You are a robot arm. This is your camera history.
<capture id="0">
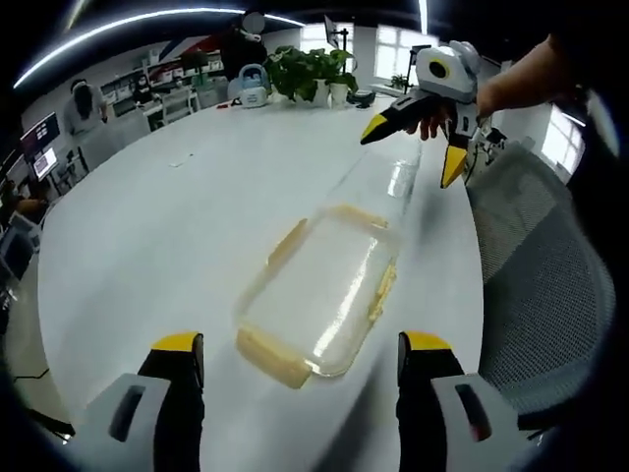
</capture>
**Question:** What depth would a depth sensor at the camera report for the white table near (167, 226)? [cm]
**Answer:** 24.5 centimeters

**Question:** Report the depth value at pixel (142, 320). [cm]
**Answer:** 15.0 centimeters

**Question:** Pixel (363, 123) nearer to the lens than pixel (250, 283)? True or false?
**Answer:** false

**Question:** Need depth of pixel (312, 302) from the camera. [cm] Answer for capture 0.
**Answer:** 18.0 centimeters

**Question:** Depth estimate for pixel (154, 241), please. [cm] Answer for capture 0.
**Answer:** 22.6 centimeters

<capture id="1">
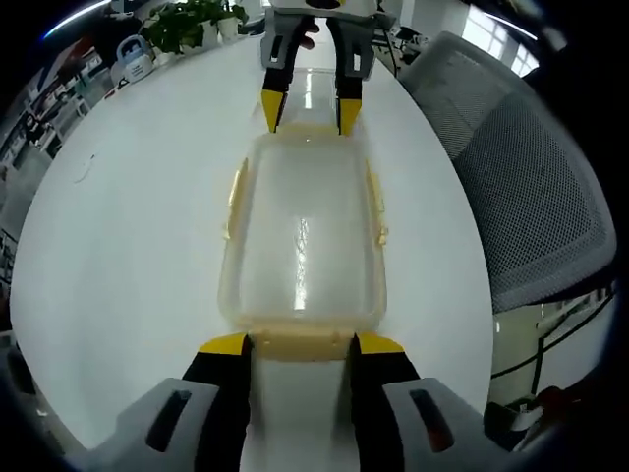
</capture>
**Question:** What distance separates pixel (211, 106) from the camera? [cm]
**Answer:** 23.6 centimeters

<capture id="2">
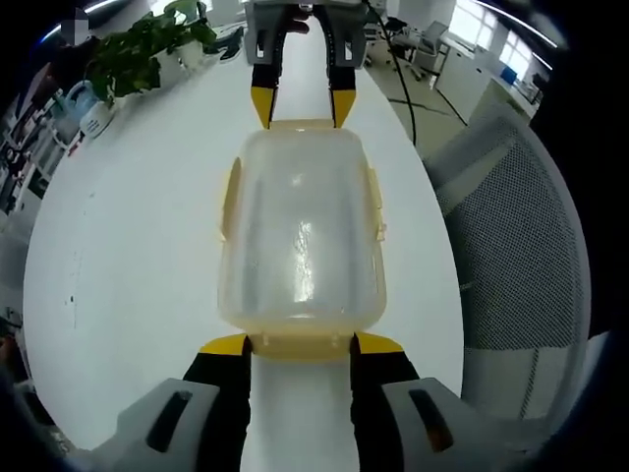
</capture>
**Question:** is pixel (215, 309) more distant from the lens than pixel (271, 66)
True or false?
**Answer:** true

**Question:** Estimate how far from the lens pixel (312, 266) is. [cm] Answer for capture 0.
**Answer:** 20.8 centimeters

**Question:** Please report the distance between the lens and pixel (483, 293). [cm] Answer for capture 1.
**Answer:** 13.3 centimeters

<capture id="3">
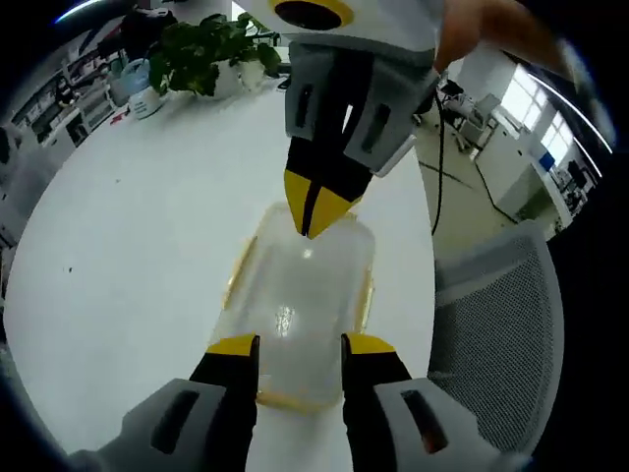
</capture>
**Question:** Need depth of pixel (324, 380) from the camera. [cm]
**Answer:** 18.4 centimeters

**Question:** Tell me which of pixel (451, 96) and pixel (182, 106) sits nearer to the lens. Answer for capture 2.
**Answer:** pixel (182, 106)

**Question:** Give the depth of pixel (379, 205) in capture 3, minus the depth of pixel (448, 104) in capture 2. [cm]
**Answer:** -141.3 centimeters

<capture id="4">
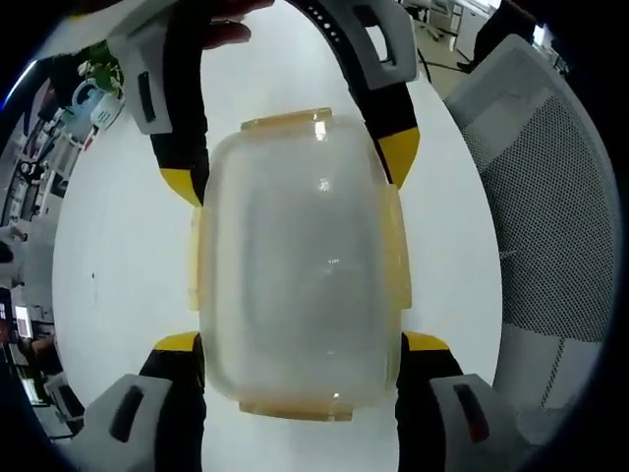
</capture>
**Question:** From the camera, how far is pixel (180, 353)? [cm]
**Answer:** 6.7 centimeters

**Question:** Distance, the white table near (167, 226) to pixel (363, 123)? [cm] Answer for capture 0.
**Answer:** 63.1 centimeters

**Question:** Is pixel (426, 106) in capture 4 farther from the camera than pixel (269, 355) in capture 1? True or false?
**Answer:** true

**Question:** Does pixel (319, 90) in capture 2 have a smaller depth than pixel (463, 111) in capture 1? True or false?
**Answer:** false

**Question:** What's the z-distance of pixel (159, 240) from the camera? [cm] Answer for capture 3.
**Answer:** 24.4 centimeters

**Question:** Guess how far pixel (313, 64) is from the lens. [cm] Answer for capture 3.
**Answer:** 8.6 centimeters

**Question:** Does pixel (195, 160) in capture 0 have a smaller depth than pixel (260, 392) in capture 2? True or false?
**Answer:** false

